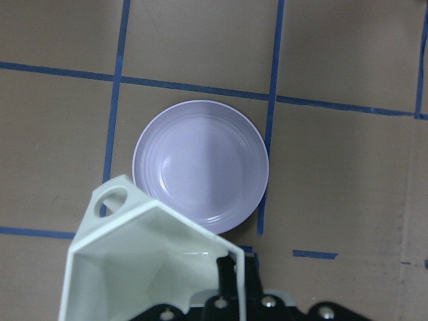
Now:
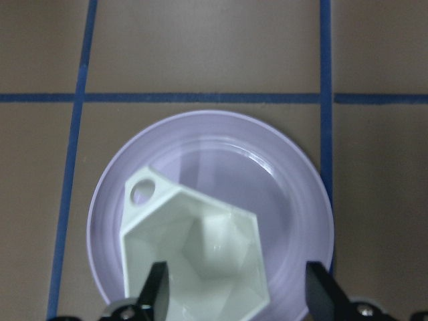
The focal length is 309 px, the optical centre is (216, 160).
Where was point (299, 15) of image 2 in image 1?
[262, 43]
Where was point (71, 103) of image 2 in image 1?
[112, 82]
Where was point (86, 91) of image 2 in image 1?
[122, 75]
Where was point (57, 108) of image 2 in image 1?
[101, 85]
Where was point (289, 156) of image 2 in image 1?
[250, 131]
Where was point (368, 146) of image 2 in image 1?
[291, 127]
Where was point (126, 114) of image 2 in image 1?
[150, 94]
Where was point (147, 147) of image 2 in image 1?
[167, 118]
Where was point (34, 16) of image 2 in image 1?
[79, 12]
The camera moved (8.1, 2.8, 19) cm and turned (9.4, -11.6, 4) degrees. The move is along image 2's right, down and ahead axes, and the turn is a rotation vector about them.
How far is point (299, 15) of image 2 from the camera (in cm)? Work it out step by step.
In image 1: (262, 43)
Lens distortion: small
Without the rotation = (262, 43) rotated by (-9.4, 11.6, -4) degrees = (318, 89)
Disparity in y = 89 - 15 = 74 px
Pixels from centre = 89 - 160 = -71 px
Depth = (focal length · move down - pixels from centre · move ahead) / disparity = (309 · 2.8 - (-71) · 19) / 74 = (865.2 - (-1349)) / 74 = 2214.2 / 74 = 29.9 cm
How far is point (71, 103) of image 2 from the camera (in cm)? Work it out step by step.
In image 1: (112, 82)
Lens distortion: small
Without the rotation = (112, 82) rotated by (-9.4, 11.6, -4) degrees = (177, 141)
Disparity in x = 177 - 71 = 106 px
Pixels from centre = 177 - 216 = -39 px
Depth = (focal length · move right - pixels from centre · move ahead) / disparity = (309 · 8.1 - (-39) · 19) / 106 = (2502.9 - (-741)) / 106 = 3243.9 / 106 = 30.6 cm
